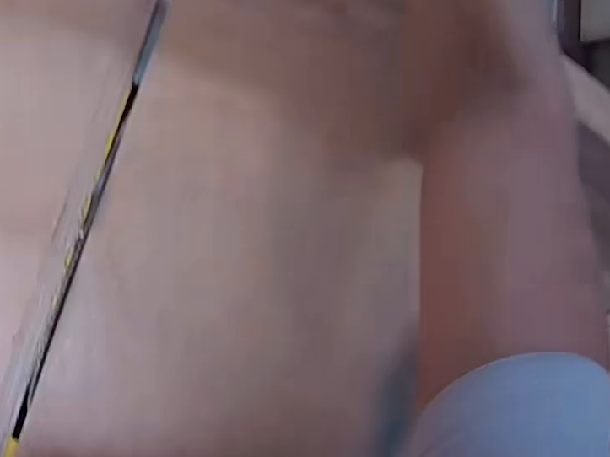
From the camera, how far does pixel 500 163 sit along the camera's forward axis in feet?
0.68

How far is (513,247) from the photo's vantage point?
19.6 centimetres

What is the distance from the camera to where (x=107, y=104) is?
34.9 centimetres

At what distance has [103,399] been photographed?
35.3cm

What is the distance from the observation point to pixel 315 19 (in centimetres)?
34.3

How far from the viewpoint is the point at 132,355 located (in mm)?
361

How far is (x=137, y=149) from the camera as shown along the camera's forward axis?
1.153ft

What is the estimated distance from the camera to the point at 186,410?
37.4cm
